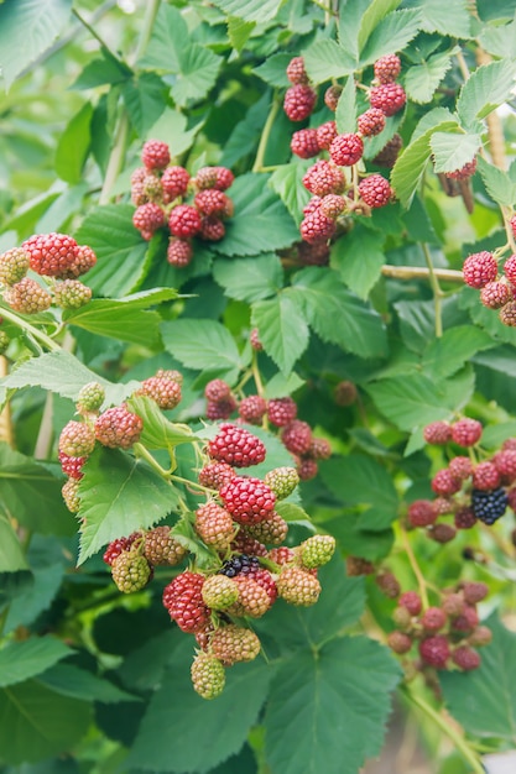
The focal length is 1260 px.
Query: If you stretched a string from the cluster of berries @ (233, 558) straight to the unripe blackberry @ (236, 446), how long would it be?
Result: 4.6 cm
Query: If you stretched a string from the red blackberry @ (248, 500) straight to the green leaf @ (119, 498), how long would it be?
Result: 5.4 cm
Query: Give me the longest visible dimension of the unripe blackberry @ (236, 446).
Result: 2.3 cm
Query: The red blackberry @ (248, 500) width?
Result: 1.9 cm
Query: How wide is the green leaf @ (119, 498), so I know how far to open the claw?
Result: 4.7 cm
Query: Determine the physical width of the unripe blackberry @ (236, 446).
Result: 1.5 cm
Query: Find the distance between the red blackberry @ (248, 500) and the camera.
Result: 48.6 cm
